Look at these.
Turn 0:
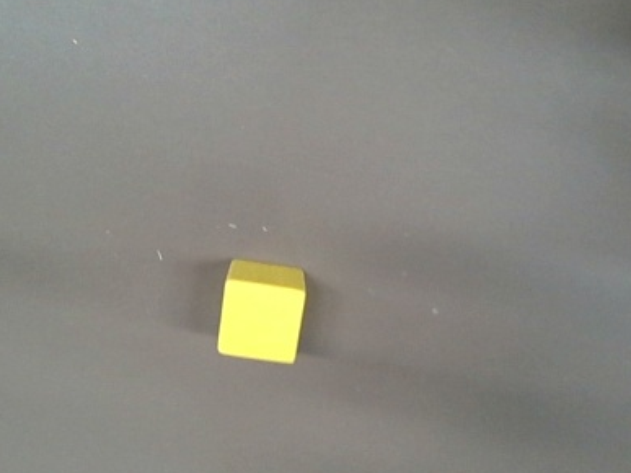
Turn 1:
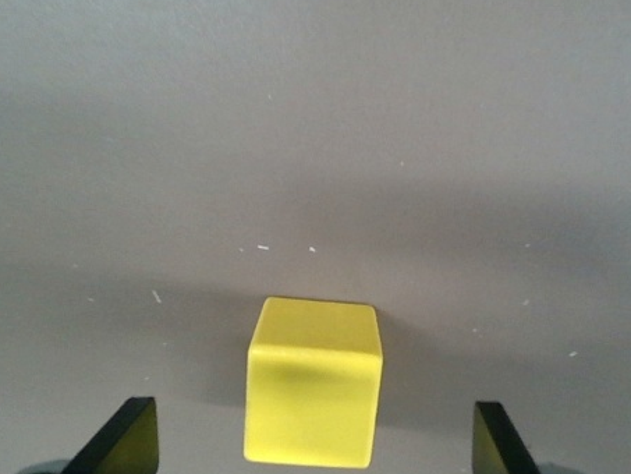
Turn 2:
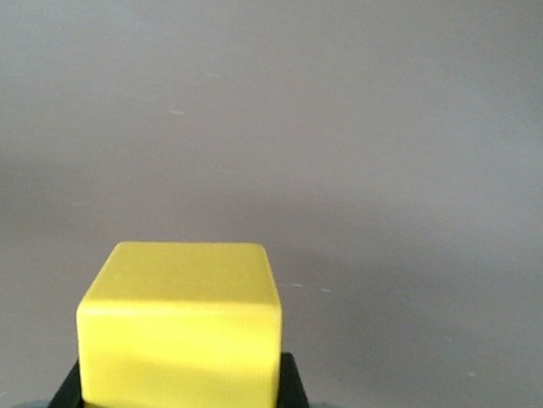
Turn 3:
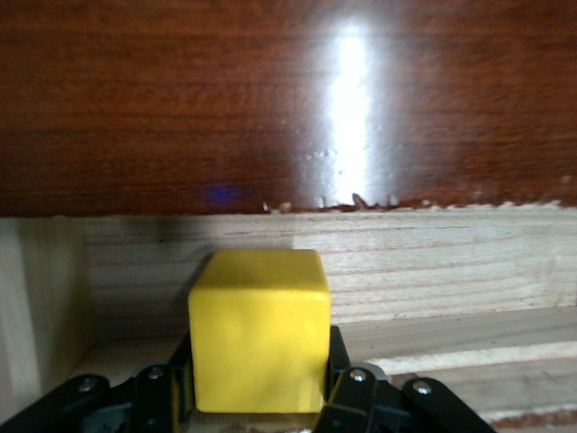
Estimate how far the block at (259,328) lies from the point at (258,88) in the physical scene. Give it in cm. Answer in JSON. {"value_cm": 7.8}
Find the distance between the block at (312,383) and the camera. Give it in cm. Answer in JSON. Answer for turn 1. {"value_cm": 20.4}
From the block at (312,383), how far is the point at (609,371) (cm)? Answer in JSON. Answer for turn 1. {"value_cm": 14.7}
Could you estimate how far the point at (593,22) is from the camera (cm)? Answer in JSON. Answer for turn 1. {"value_cm": 20.6}
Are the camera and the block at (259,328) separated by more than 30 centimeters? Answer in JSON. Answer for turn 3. {"value": false}
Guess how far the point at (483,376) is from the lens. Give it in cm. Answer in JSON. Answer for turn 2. {"value_cm": 39.3}
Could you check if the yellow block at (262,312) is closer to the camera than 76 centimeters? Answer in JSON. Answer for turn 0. {"value": true}
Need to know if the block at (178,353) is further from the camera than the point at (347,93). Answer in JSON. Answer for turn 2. {"value": false}
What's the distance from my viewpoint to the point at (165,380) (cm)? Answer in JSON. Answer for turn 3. {"value_cm": 11.3}
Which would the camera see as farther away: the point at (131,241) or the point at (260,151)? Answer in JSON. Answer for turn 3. {"value": "point at (131,241)"}
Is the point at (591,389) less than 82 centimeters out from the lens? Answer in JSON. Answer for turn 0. {"value": true}
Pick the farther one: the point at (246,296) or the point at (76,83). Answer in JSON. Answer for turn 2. {"value": "point at (76,83)"}
